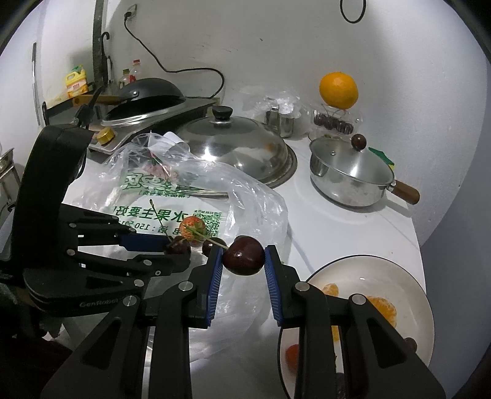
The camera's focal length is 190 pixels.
- To place a cup beside the orange at [338, 89] on the side away from the dark cherry at [244, 258], should it go left or right of the orange at [338, 89] in the image? Return JSON.
- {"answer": "right"}
- To photograph it on a seamless paper sweep, which of the dark cherry at [244, 258] or the orange at [338, 89] would need the shorter sheet? Return JSON.
- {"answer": "the dark cherry"}
- Would the dark cherry at [244, 258] take up more of the picture if it were relocated to the orange at [338, 89]'s position? Return JSON.
- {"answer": "no"}
- Flicking between left and right images of a stereo camera here, which would appear to jump less: the dark cherry at [244, 258] or the orange at [338, 89]? Return JSON.
- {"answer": "the orange"}
- If I'm looking into the lens and want the orange at [338, 89] moved next to the dark cherry at [244, 258], do I move it to my left or right? Return JSON.
- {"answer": "right"}
- If a short strip of tape had to go all the way around its width, which is it less likely to reach around, the dark cherry at [244, 258] or the orange at [338, 89]? Return JSON.
- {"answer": "the orange"}
